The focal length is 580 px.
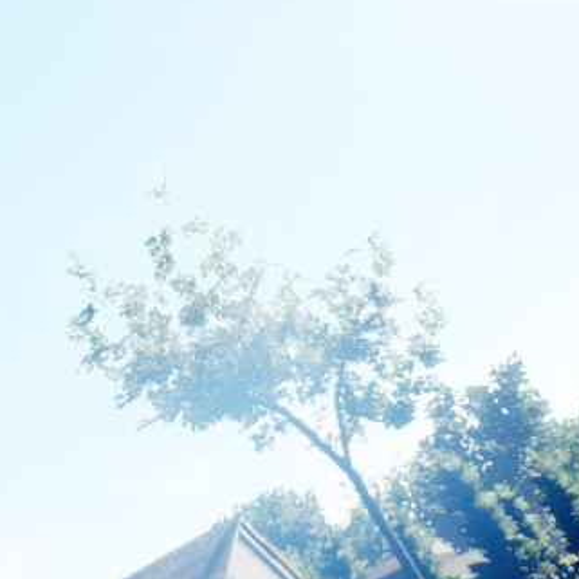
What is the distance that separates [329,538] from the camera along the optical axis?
43991 mm

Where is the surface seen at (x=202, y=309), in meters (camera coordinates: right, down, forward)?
(-3.89, 1.06, 25.13)

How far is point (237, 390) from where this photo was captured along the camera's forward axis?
30618mm

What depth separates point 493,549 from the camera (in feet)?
133

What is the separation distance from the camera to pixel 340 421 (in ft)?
94.5

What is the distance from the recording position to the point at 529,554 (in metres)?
39.4

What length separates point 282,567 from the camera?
115 ft

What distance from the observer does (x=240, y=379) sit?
27.0 m

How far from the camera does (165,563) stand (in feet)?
109

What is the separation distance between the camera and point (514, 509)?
58577 millimetres
